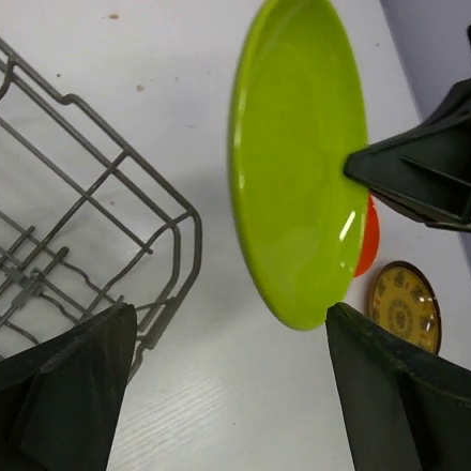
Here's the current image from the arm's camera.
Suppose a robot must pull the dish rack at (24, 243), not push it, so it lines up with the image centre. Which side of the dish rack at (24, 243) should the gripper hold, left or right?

Right

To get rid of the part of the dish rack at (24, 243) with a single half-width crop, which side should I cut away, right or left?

Left

